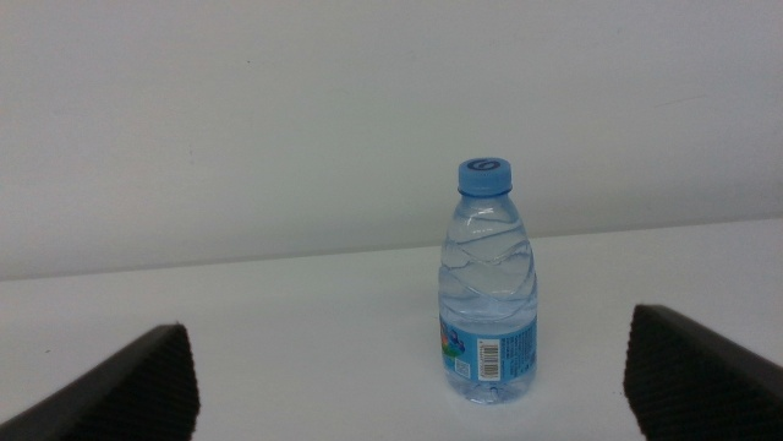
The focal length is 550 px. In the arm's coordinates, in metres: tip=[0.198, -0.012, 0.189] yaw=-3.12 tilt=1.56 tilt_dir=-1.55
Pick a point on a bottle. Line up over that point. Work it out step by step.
Bottle: pixel (487, 286)
Where the gripper would land: below the picture
Error right in the picture: about 0.045 m
Error up in the picture: about 0.196 m
Picture right, in the arm's axes = (cos(yaw), sin(yaw)) = (cos(-3.12), sin(-3.12)) = (-1.000, -0.022)
Picture up, in the arm's axes = (-sin(yaw), cos(yaw)) = (0.022, -1.000)
Move = error right * picture right + error up * picture up = 0.045 * (-1.000, -0.022) + 0.196 * (0.022, -1.000) = (-0.041, -0.197) m
Target = tip + move = (0.198, -0.012) + (-0.041, -0.197) = (0.157, -0.209) m
Distance to move = sqrt((-0.041)^2 + (-0.197)^2) = 0.201 m
Already lined up (within 0.02 m)? 0.201 >= 0.02, so no
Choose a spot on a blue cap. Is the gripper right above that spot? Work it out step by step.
Blue cap: pixel (485, 172)
Where the gripper would land: below the picture
Error right in the picture: about 0.045 m
Error up in the picture: about 0.200 m
Picture right, in the arm's axes = (cos(yaw), sin(yaw)) = (cos(-3.12), sin(-3.12)) = (-1.000, -0.022)
Picture up, in the arm's axes = (-sin(yaw), cos(yaw)) = (0.022, -1.000)
Move = error right * picture right + error up * picture up = 0.045 * (-1.000, -0.022) + 0.200 * (0.022, -1.000) = (-0.041, -0.201) m
Target = tip + move = (0.198, -0.012) + (-0.041, -0.201) = (0.157, -0.213) m
Distance to move = sqrt((-0.041)^2 + (-0.201)^2) = 0.205 m
Lined up (within 0.02 m)? 0.205 >= 0.02, so no
